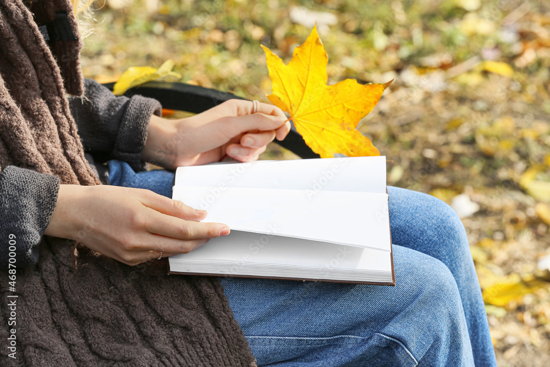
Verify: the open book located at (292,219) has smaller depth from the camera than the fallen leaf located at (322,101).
Yes
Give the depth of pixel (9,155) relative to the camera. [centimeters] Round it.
56 cm
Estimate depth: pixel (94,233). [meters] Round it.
0.55 m
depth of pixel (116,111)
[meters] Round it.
0.70 m
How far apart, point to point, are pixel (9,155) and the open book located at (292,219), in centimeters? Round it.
26 cm
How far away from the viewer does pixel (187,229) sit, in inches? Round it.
21 in
